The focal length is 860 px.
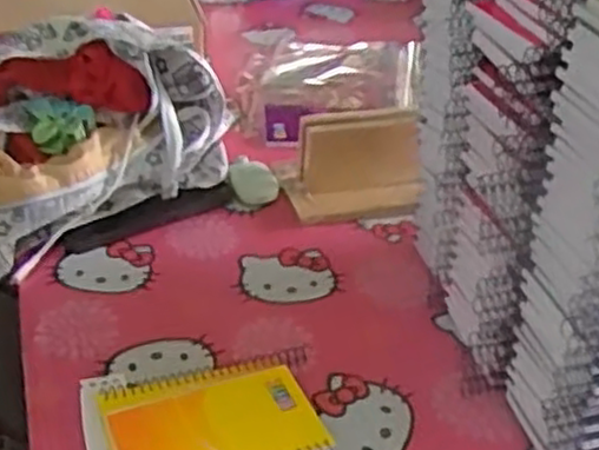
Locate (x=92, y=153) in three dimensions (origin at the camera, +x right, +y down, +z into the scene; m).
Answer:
(-0.181, -0.063, 0.750)

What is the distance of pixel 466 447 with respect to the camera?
0.572 metres

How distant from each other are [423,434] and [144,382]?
0.644 ft

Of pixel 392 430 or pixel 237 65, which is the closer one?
pixel 392 430

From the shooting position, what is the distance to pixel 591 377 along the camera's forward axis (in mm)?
494

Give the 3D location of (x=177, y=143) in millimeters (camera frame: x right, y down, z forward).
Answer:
(-113, -76, 793)

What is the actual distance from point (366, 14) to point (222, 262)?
678mm

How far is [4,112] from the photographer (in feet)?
2.476

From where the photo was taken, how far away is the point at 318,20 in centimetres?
122.8

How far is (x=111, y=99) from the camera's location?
790 mm

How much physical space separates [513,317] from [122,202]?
370 millimetres

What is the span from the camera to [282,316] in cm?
68.3

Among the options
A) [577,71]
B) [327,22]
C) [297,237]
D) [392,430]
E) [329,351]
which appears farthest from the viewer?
[327,22]

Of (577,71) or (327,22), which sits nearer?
(577,71)

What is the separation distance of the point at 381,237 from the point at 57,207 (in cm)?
28.3

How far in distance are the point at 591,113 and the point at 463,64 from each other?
0.477 feet

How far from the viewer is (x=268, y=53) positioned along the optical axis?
1.113 metres

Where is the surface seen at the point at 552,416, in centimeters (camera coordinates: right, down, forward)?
(14.8, 11.2, 50.5)

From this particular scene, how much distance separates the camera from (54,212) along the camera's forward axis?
2.363ft

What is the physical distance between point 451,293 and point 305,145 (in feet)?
0.701

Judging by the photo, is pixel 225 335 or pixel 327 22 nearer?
pixel 225 335

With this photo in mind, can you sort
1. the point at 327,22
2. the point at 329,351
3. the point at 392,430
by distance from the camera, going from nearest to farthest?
the point at 392,430 → the point at 329,351 → the point at 327,22

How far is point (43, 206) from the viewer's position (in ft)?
2.336
